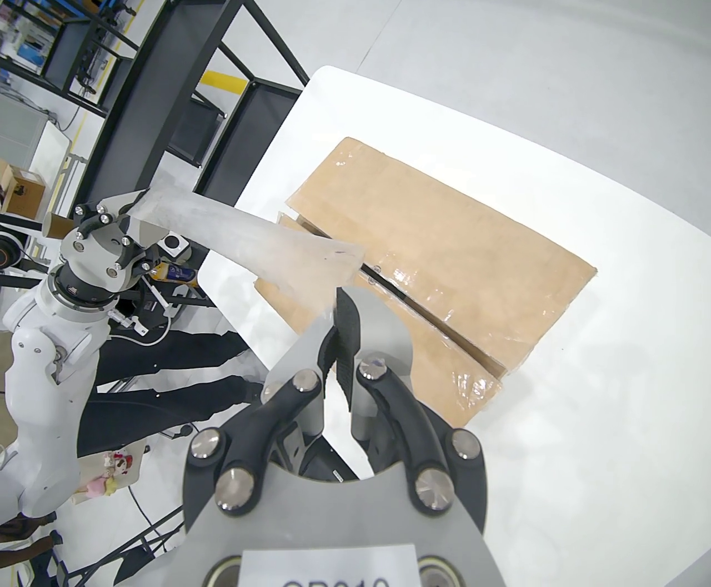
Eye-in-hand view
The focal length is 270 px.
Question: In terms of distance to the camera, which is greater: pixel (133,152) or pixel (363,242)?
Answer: pixel (133,152)

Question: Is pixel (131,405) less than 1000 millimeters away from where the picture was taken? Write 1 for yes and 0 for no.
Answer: 1

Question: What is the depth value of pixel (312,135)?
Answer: 579 millimeters

